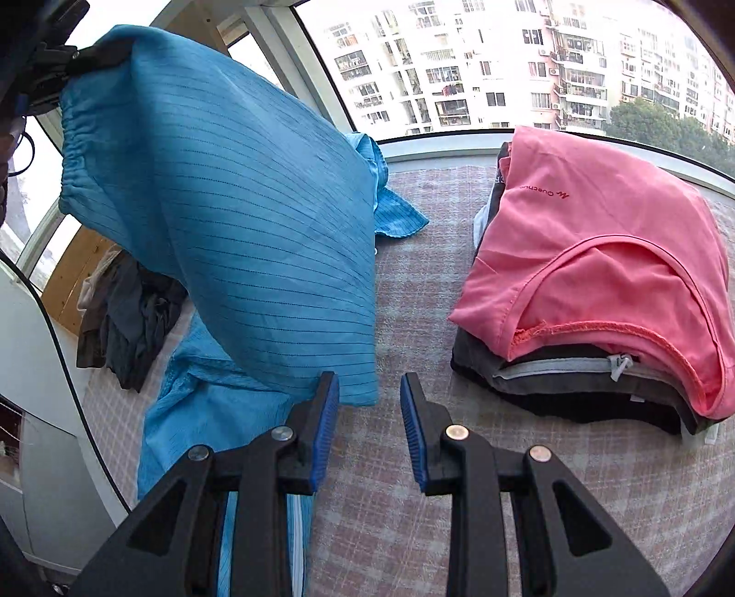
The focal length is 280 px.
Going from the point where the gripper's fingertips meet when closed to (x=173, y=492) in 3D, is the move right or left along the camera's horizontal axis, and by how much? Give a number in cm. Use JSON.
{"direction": "left", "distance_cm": 5.2}

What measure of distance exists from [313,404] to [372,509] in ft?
0.449

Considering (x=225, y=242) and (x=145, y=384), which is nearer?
(x=225, y=242)

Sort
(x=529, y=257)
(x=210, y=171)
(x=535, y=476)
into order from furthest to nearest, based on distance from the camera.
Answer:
(x=529, y=257) → (x=210, y=171) → (x=535, y=476)

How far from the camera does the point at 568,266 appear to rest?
14.0cm

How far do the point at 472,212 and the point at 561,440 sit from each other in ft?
0.804

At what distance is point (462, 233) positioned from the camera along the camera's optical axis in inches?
10.95

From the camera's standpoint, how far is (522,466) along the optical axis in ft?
0.203

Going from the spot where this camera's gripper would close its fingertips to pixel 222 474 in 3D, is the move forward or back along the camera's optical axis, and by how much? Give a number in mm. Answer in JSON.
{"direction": "back", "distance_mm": 69}

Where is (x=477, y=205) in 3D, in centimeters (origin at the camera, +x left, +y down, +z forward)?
(-12.5, -11.5, 29.1)

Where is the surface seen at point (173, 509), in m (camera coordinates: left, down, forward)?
(0.050, 0.052, 0.045)

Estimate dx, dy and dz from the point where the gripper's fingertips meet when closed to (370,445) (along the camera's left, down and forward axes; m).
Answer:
(0.000, 0.071, 0.071)

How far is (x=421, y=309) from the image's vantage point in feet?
0.822

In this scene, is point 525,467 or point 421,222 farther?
point 421,222

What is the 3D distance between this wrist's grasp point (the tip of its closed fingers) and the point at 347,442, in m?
0.107

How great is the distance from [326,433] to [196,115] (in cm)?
11.9

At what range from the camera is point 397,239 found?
1.003 feet

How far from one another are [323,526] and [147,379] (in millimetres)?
360

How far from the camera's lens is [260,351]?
0.113 meters

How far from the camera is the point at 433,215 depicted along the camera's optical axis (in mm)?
308

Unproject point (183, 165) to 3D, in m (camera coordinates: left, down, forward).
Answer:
(0.062, -0.048, 0.072)

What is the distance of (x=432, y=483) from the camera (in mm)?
64

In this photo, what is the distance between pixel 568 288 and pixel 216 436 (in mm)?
319

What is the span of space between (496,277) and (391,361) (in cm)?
11.2

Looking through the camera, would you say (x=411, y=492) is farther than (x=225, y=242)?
Yes

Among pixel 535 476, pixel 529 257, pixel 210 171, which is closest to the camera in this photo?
pixel 535 476

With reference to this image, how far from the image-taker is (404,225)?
29.7 cm
